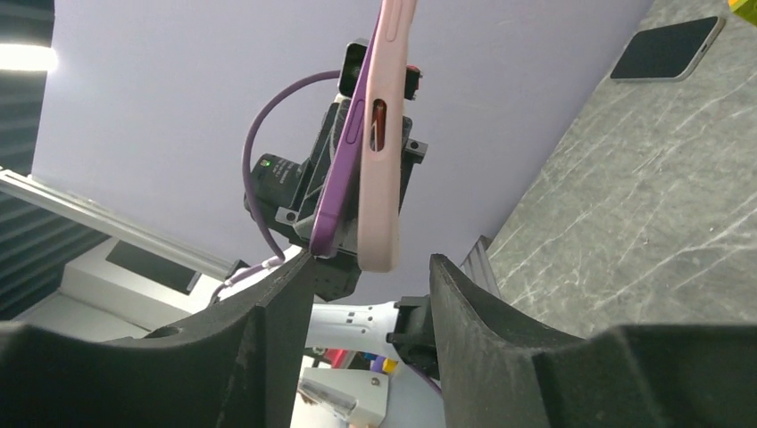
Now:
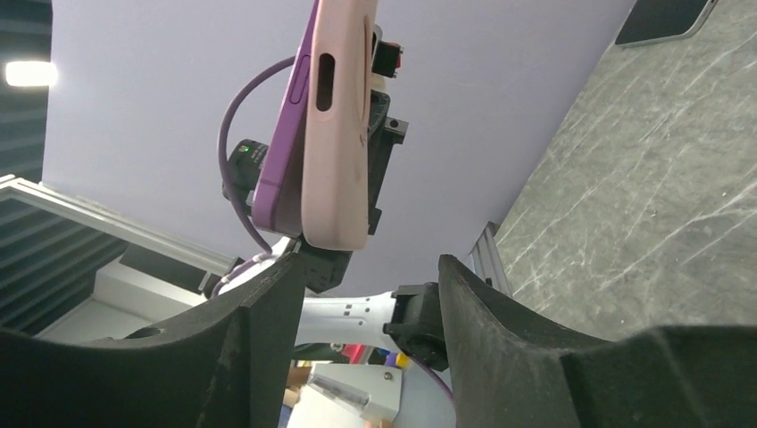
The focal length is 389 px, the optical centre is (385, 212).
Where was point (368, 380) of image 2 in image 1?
[355, 385]
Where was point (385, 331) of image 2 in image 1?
[388, 340]
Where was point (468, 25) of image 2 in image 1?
[473, 48]
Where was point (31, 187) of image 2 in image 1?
[19, 180]
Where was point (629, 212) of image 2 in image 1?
[623, 238]
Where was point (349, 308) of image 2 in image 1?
[352, 316]
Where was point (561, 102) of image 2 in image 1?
[556, 127]
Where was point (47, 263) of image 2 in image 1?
[13, 254]
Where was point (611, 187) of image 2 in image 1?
[605, 213]
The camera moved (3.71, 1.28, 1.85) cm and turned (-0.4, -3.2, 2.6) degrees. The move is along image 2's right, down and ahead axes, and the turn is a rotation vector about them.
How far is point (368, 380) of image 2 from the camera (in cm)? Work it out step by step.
Match in image 1: (355, 385)
Lens distortion: small
With the camera's turn undone = (355, 385) rotated by (0.4, 3.2, -2.6) degrees = (385, 382)
Disparity in x = 385 - 368 = 17 px
Pixels from centre = 385 - 385 = 0 px
Depth = (focal length * move right - pixels from centre * move ahead) / disparity = (389 * 3.71 - 0 * 1.85) / 17 = (1443.19 - 0) / 17 = 1443.19 / 17 = 84.9 cm
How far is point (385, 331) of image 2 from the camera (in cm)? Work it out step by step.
Match in image 1: (388, 340)
Lens distortion: small
With the camera's turn undone = (388, 340) rotated by (0.4, 3.2, -2.6) degrees = (415, 337)
Disparity in x = 415 - 385 = 30 px
Pixels from centre = 415 - 385 = 30 px
Depth = (focal length * move right - pixels from centre * move ahead) / disparity = (389 * 3.71 - 30 * 1.85) / 30 = (1443.19 - 55.5) / 30 = 1387.69 / 30 = 46.3 cm
